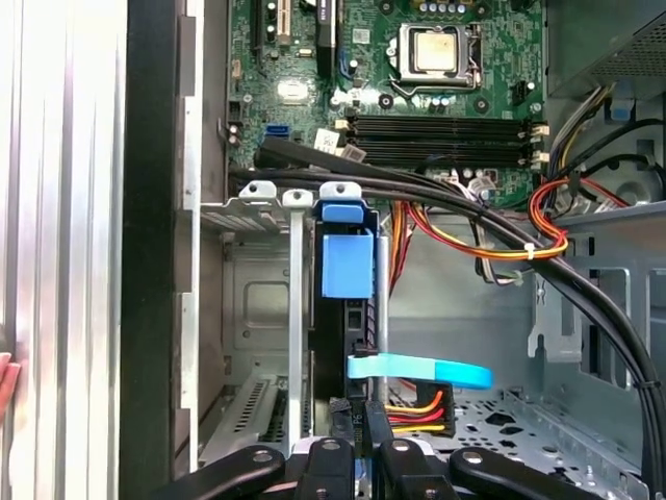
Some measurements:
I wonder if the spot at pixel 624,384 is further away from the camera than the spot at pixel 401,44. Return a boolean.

False

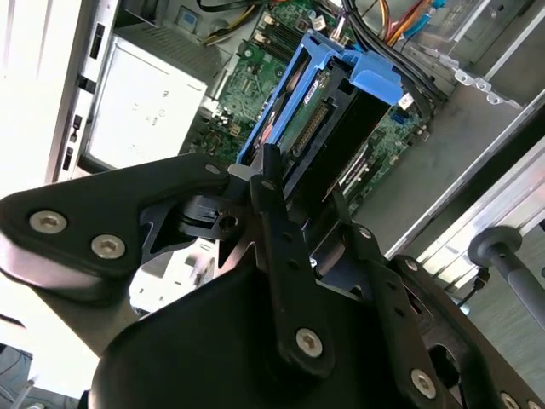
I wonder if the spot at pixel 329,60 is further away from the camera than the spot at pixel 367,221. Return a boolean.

False

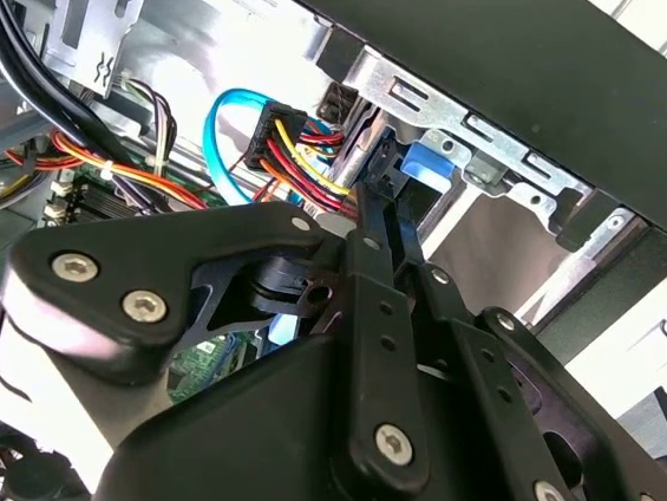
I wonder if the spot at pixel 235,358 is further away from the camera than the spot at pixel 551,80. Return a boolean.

True

